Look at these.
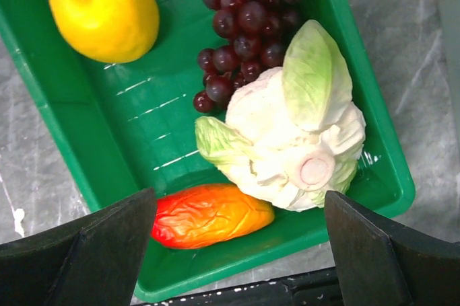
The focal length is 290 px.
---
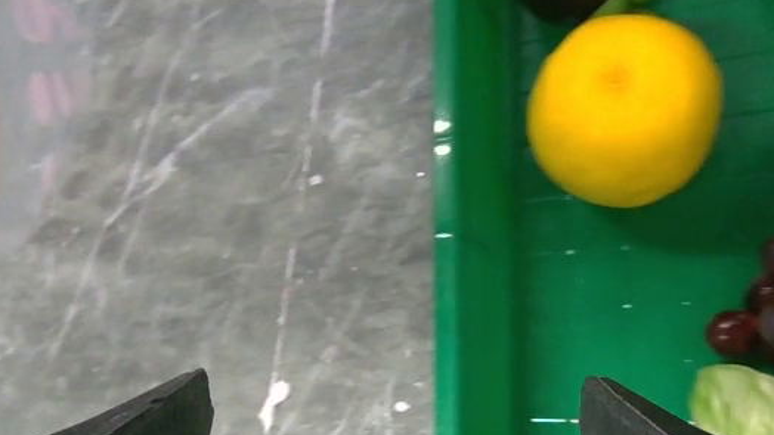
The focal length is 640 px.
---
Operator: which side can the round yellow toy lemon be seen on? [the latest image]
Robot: Right.
